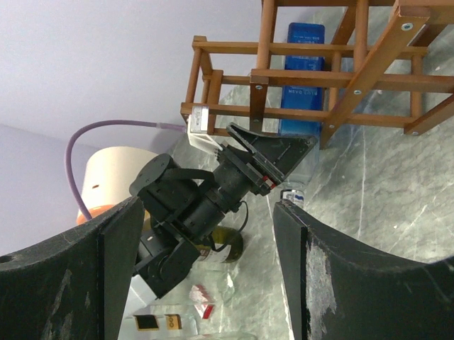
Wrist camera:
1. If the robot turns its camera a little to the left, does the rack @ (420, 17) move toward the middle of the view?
no
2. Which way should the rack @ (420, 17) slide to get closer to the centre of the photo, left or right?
left
